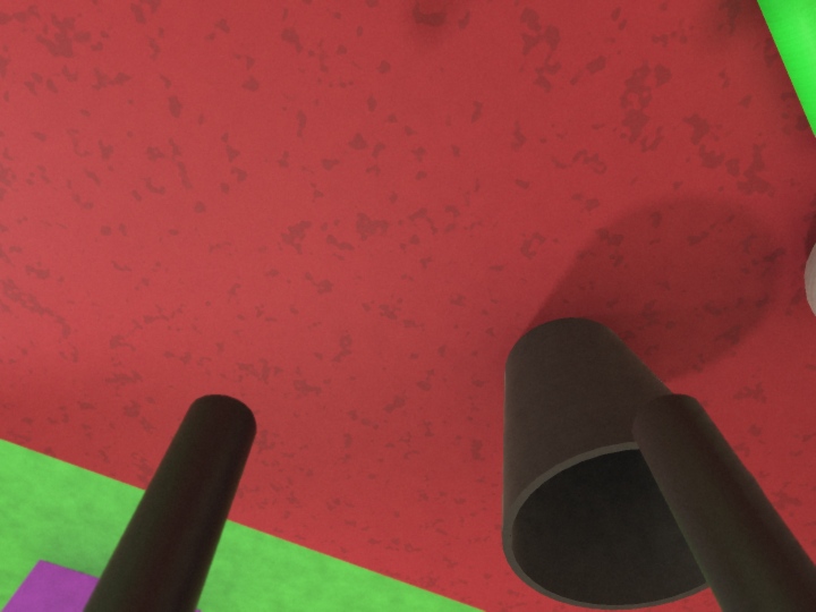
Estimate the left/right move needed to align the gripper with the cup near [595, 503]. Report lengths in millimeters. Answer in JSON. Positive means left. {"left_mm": -72}
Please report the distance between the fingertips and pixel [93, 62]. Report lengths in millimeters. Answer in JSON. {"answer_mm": 189}
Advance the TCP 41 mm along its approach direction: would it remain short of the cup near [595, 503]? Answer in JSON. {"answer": true}
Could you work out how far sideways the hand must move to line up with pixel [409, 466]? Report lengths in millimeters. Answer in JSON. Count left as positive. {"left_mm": 6}
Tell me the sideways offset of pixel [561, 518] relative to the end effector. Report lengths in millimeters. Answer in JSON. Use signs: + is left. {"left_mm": -56}
